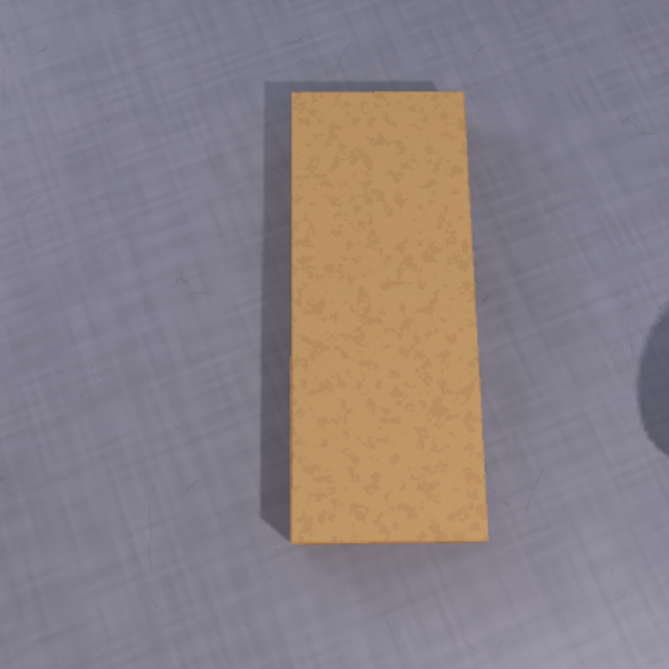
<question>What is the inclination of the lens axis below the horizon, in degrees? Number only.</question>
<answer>74</answer>
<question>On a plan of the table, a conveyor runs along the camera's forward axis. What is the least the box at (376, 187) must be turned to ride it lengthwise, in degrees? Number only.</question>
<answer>2</answer>
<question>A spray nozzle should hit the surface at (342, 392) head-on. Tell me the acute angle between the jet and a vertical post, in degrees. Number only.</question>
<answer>0</answer>
